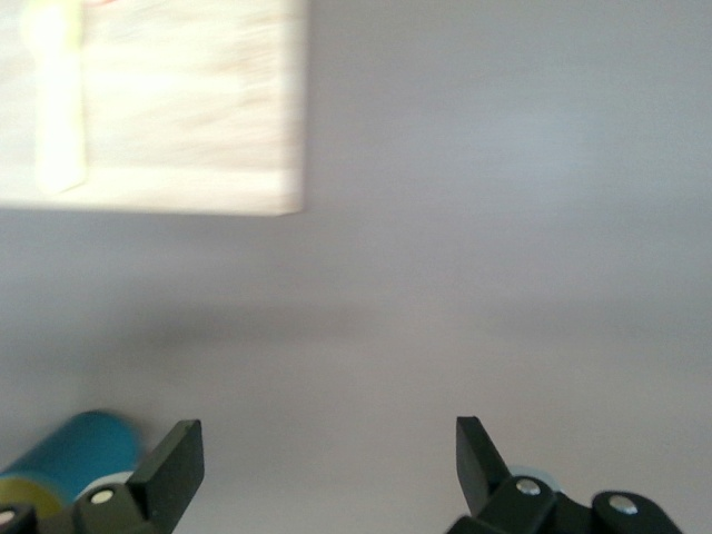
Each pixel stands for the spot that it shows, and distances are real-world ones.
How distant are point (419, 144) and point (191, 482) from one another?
298 mm

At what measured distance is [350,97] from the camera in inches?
13.84

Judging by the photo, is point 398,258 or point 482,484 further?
point 398,258

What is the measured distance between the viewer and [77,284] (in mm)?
382

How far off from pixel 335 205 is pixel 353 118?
2.87 inches

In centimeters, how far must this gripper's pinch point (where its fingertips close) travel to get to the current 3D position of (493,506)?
7.8

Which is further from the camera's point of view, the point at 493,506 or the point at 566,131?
the point at 566,131

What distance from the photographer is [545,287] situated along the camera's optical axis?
0.381 m

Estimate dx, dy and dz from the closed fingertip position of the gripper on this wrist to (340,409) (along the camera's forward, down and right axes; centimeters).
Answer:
(24.4, 7.4, -0.6)

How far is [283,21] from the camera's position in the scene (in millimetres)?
336

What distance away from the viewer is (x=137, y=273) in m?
0.382

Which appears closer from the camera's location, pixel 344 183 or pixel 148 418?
pixel 344 183

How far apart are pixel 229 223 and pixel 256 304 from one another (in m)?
0.076

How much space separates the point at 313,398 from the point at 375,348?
0.077 meters

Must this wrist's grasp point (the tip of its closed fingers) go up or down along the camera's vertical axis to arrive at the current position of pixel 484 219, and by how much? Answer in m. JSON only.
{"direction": "up", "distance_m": 0.102}

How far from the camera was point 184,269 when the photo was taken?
15.05 inches

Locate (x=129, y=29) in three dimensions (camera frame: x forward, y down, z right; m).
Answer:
(0.335, -0.188, -0.180)

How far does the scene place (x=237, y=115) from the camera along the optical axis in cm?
34.7

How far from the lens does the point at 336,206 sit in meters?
0.369

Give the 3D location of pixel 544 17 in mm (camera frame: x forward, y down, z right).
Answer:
(337, -199, 147)

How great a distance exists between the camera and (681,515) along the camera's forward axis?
0.422 metres

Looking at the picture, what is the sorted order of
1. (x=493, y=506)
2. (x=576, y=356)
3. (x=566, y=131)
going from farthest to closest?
(x=576, y=356)
(x=566, y=131)
(x=493, y=506)

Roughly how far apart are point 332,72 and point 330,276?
169 mm

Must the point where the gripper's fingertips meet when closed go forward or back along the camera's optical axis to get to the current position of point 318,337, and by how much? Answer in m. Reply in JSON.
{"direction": "forward", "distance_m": 0.230}

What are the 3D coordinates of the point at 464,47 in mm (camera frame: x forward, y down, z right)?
(343, -178, 85)

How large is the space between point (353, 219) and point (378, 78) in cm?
11.7

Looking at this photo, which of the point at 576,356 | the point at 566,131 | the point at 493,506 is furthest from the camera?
the point at 576,356
